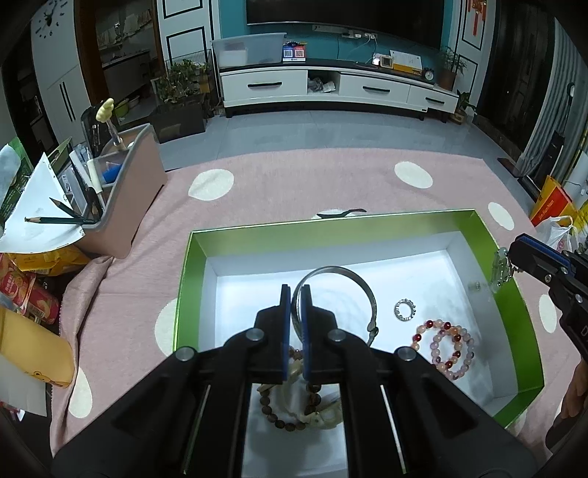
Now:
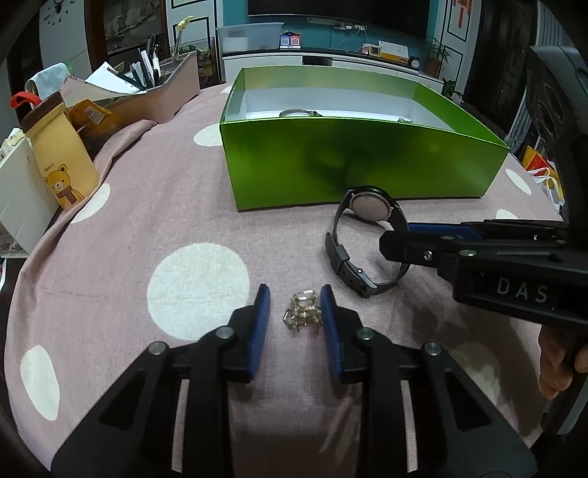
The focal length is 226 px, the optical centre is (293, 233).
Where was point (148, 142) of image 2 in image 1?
[106, 308]
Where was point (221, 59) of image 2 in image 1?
[219, 74]
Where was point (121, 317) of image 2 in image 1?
out of view
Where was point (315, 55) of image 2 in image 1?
[322, 69]
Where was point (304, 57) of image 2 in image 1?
[309, 71]
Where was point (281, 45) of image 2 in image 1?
[284, 58]
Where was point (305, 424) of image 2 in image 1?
out of view
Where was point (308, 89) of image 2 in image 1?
[305, 251]
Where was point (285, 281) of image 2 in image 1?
out of view
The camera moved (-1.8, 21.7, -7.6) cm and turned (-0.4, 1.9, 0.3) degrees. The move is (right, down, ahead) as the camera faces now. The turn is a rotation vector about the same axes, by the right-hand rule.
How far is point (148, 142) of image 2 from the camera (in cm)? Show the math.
In image 1: (106, 308)
Lens distortion: too large to triangulate
Depth by eye ≈ 25.4 cm
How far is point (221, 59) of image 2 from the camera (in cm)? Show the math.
In image 1: (219, 74)
Lens distortion: too large to triangulate
Depth by eye ≈ 125.0 cm
